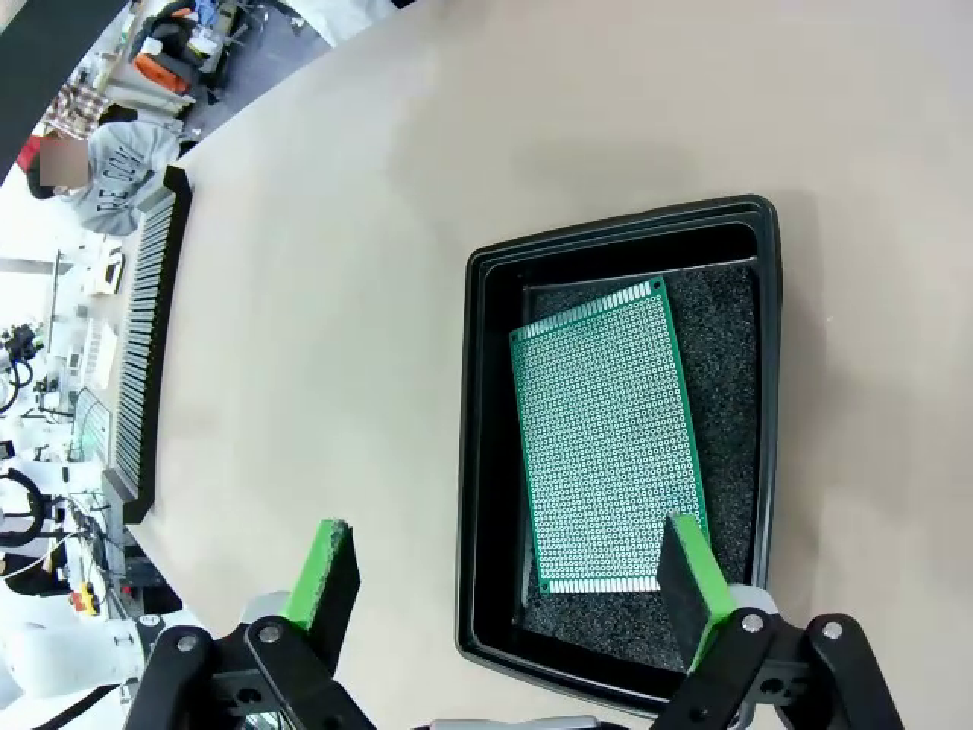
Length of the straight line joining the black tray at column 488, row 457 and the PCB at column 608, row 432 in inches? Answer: 2.2 inches
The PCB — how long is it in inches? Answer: 4.7 inches
